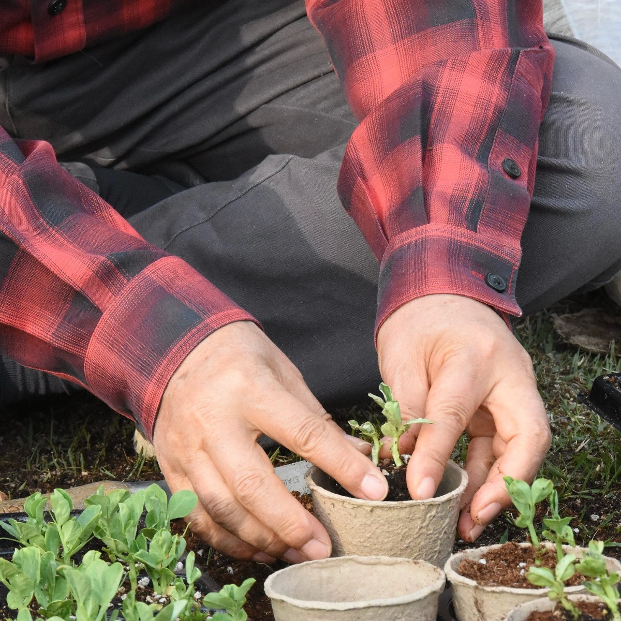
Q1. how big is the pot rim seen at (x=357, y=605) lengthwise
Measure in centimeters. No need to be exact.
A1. 9

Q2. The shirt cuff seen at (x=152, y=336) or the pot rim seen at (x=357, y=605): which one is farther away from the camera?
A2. shirt cuff

